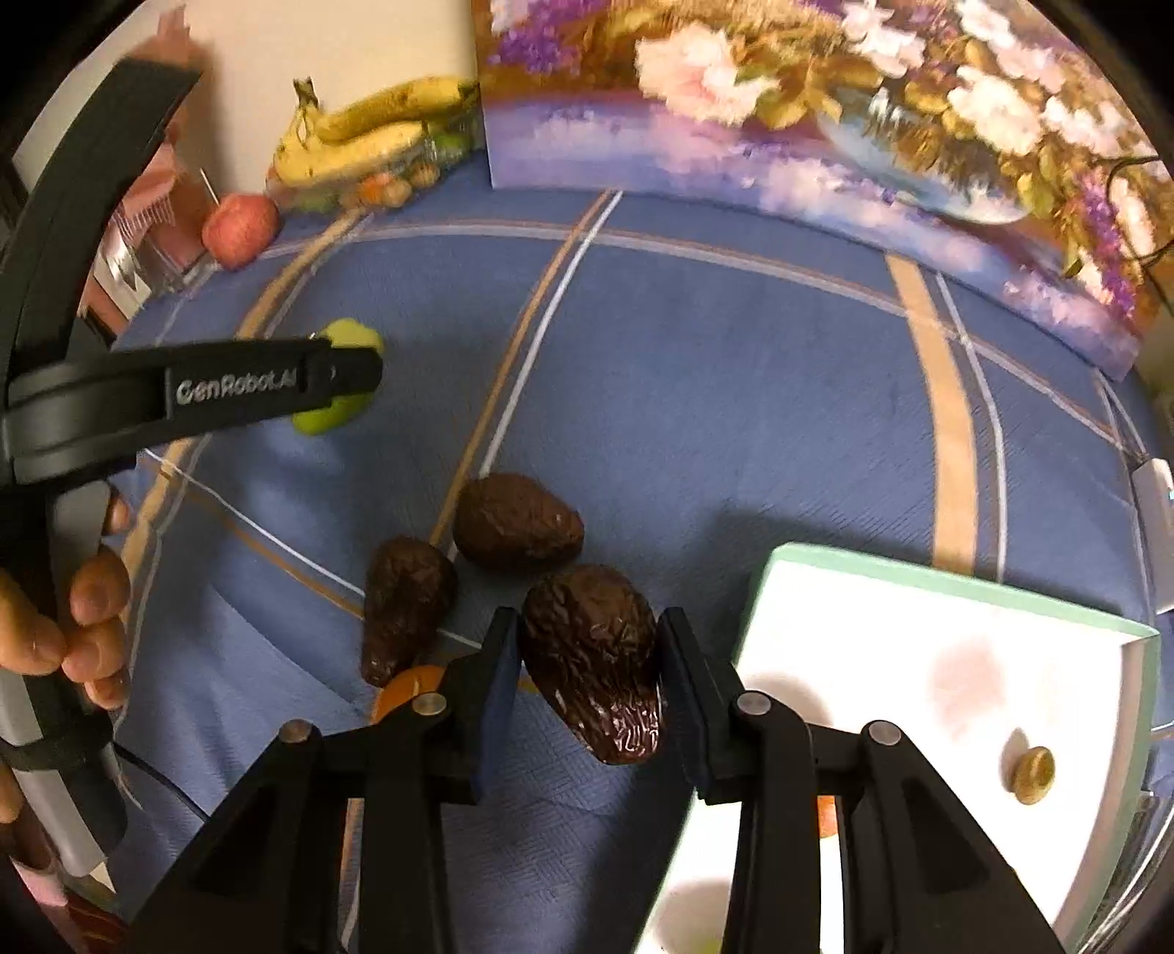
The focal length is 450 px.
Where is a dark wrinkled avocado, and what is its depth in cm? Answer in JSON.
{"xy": [591, 646], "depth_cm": 10.4}
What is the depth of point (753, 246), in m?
0.220
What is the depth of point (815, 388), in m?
0.175
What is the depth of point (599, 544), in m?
0.160
